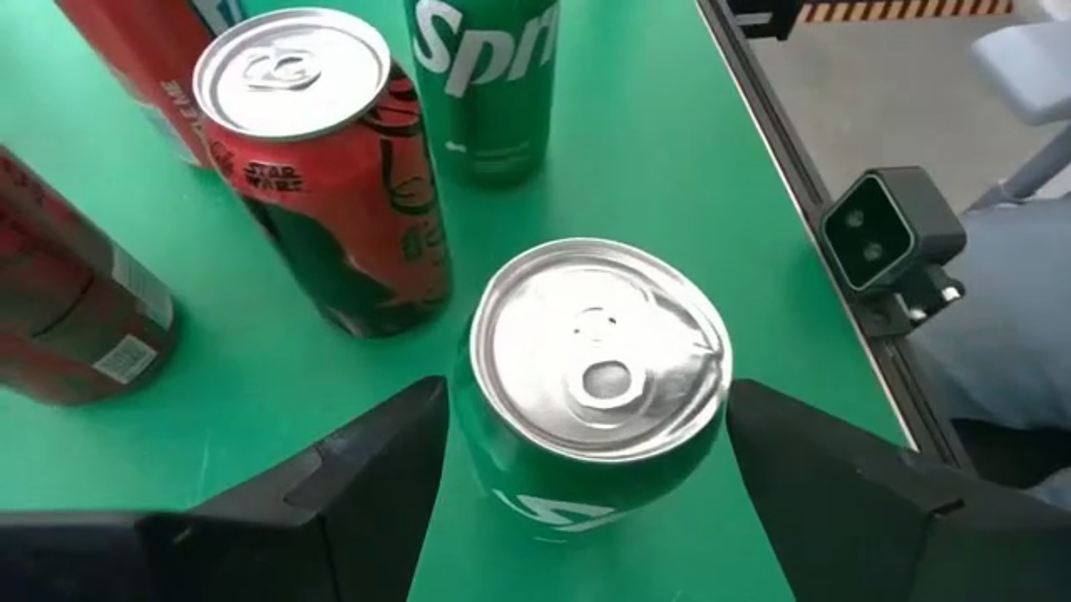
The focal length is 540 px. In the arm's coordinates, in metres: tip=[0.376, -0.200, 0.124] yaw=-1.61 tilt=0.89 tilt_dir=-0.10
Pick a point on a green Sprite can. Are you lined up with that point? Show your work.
Green Sprite can: at (598, 377)
Going straight down, the gripper lands at: (590, 400)
Gap right in the picture ≈ 0.002 m
Gap up in the picture ≈ 0.004 m
Picture right, in the arm's axes = (cos(yaw), sin(yaw)) = (cos(-1.61), sin(-1.61)) = (-0.039, -0.999)
Picture up, in the arm's axes = (-sin(yaw), cos(yaw)) = (0.999, -0.039)
Move = gap right × picture right + gap up × picture up = 0.002 × (-0.039, -0.999) + 0.004 × (0.999, -0.039) = (0.004, -0.002) m
New position = tip + move = (0.376, -0.200) + (0.004, -0.002) = (0.380, -0.202) m
Length of the move = √(0.004² + (-0.002)²) = 0.004 m
Lined up (within 0.02 m)? 0.004 < 0.02, so yes
